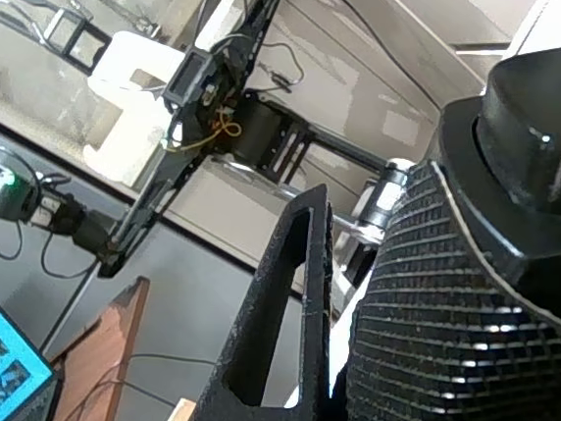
How far does the camera sit from the point at <275, 84>? No need to be exact.
Answer:
around 1.5 metres
what is distance between the point at <280, 6> and the point at <275, 84>
No need to be exact.
Answer:
around 0.2 metres
What's nearer the camera in this picture, the point at <23, 248> or the point at <313, 213>?
Answer:
the point at <313, 213>
From where this photo was taken, how far away is the point at <242, 247>? No need to be exact.
Answer:
around 1.8 metres
Camera-wise, the point at <237, 139> or the point at <280, 6>, which is closer?
Answer:
the point at <237, 139>
